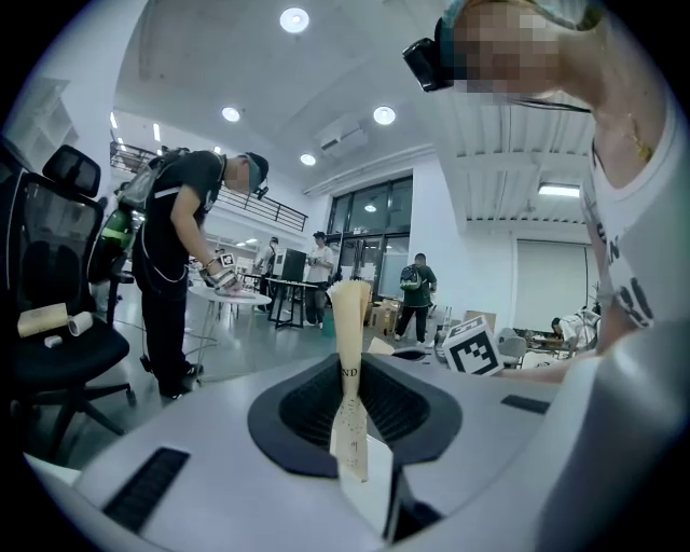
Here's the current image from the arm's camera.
From the lens, pixel <341, 149> is about 4.18 metres away.
From the lens, pixel <474, 239> is about 2.78 metres away.
From the lens, pixel <483, 360> is about 0.16 metres away.
From the lens, pixel <319, 128> is about 3.82 metres away.
From the lens, pixel <412, 301> is about 2.60 metres away.
From the lens, pixel <401, 221> is about 4.23 metres away.
